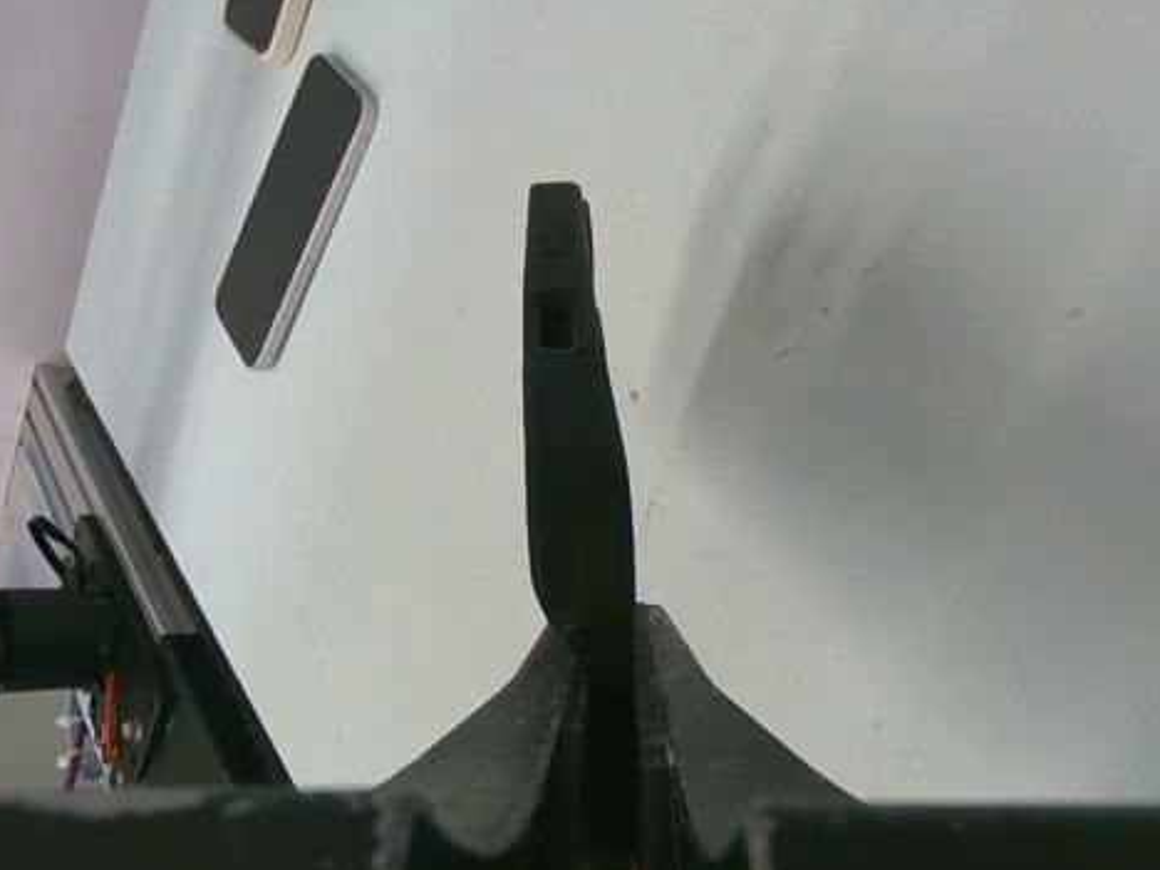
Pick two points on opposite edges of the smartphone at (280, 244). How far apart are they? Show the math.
Physical size ≈ 14.7 cm
Edges: (238, 348), (349, 75)
Size in pixels = √((349 - 238)² + (348 - 75)²) = 295 px
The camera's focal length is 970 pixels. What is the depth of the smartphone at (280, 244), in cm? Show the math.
Depth = focal length × physical size / size in pixels = 970 × 14.7 / 295 = 48.3 cm
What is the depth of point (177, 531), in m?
0.567
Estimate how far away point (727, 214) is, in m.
0.283
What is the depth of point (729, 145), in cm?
28.4
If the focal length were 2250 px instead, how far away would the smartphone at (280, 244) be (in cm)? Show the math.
Depth = focal length × physical size / size in pixels = 2250 × 14.7 / 295 = 112.1 cm
